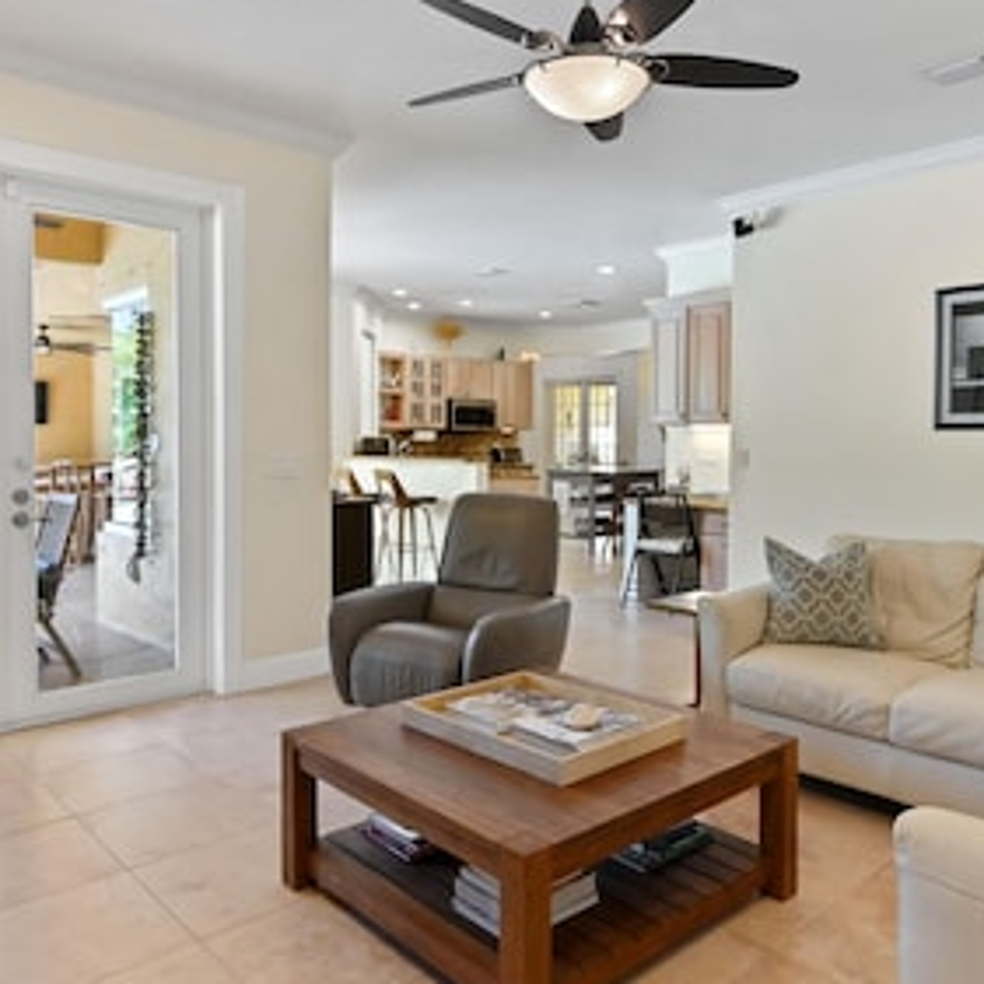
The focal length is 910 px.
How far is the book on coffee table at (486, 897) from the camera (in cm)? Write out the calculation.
Endpoints: (450, 897), (598, 904)
Physical size ~ 34.9 cm
Apparent size = sqrt((598 - 450)**2 + (904 - 897)**2) = 148 px
Depth = focal length * physical size / apparent size = 910 * 34.9 / 148 = 214.6 cm
